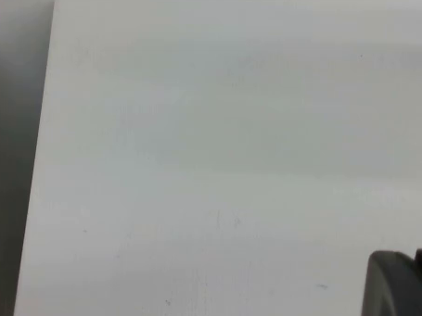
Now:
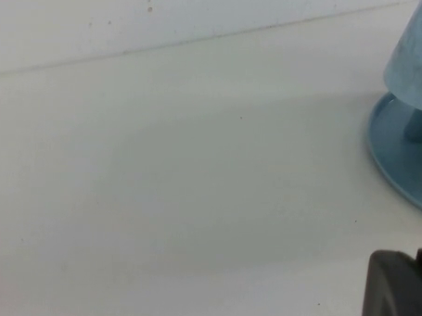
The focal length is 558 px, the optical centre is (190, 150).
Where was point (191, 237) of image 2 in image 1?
[298, 148]
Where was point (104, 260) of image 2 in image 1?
[204, 153]
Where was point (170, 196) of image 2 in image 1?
[277, 112]
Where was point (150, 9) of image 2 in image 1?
out of view
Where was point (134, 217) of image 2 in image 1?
[238, 123]
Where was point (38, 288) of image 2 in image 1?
[134, 164]
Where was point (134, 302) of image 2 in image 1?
[233, 192]
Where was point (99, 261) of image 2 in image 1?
[199, 153]
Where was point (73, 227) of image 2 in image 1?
[175, 122]
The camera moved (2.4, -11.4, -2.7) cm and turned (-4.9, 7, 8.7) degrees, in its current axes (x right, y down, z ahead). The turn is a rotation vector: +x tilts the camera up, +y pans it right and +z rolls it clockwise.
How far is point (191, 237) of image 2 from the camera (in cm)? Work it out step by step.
Same point in image 1: (298, 148)
Lens distortion: small
With the camera's turn undone = (298, 148) rotated by (4.9, -7, -8.7) degrees = (224, 90)
Parallax in y = 90 - 237 = -147 px
Pixels from centre = 90 - 150 = -60 px
Depth = (focal length × move down - pixels from centre × move ahead) / parallax = (558 × (-11.4) - (-60) × (-2.7)) / (-147) = (-6361.2 - 162) / (-147) = -6523.2 / (-147) = 44.4 cm
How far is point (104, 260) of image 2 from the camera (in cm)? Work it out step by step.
Same point in image 1: (204, 153)
Lens distortion: small
With the camera's turn undone = (204, 153) rotated by (4.9, -7, -8.7) degrees = (132, 108)
Parallax in y = 108 - 260 = -152 px
Pixels from centre = 108 - 150 = -42 px
Depth = (focal length × move down - pixels from centre × move ahead) / parallax = (558 × (-11.4) - (-42) × (-2.7)) / (-152) = (-6361.2 - 113.4) / (-152) = -6474.6 / (-152) = 42.6 cm
